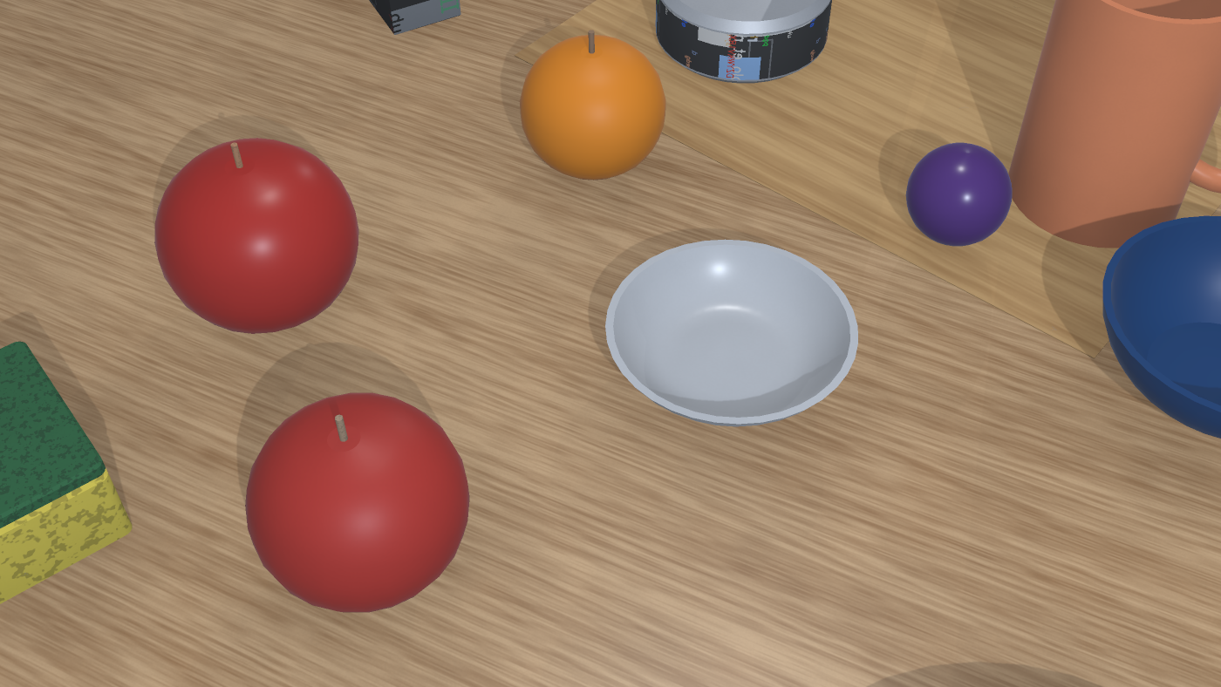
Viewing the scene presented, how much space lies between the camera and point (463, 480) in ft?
1.468

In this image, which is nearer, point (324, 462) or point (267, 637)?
point (324, 462)

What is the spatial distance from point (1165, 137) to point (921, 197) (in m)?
0.095

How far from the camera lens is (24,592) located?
1.535 feet

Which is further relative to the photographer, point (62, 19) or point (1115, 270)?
point (62, 19)

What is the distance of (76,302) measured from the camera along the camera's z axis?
1.841ft

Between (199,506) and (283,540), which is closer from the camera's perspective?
(283,540)

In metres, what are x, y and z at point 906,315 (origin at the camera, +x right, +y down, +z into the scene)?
(0.120, -0.011, 0.553)

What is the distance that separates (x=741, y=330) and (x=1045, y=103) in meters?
0.156

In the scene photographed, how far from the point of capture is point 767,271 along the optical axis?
549 mm

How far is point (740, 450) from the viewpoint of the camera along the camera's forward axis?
1.664 ft

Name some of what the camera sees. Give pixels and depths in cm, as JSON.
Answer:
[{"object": "bowl", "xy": [732, 332], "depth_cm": 54.2}]

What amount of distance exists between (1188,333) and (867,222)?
13.6cm

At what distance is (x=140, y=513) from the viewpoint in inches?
19.29

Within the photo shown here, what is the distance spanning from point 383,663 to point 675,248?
0.201 m

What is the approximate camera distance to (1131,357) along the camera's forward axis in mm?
487

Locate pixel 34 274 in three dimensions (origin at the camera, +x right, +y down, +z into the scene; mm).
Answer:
(-241, -29, 573)

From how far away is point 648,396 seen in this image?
0.496 metres
